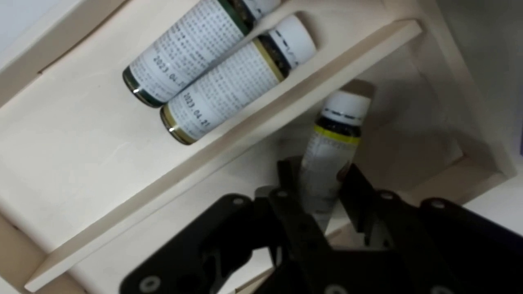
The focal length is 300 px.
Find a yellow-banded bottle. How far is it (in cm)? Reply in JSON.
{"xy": [329, 157], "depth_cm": 14.2}
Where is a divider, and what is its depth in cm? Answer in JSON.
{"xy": [224, 149], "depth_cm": 14.9}
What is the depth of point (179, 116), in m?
0.14
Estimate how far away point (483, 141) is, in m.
0.15
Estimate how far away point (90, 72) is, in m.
0.15
